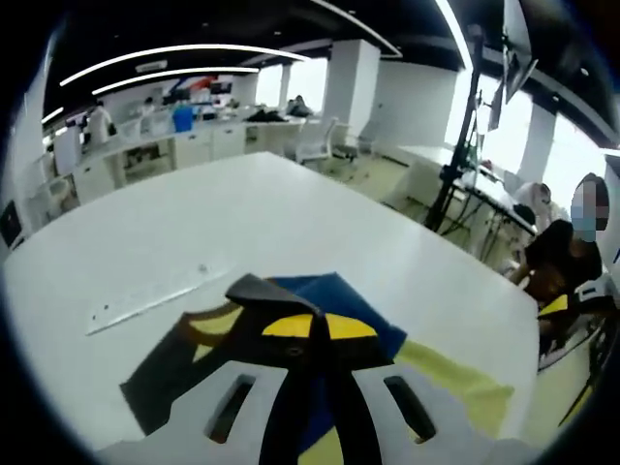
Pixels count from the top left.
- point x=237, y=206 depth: 0.46 m
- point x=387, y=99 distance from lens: 3.86 m
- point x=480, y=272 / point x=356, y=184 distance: 2.65 m
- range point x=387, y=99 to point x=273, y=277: 4.98 m
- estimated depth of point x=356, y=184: 2.90 m
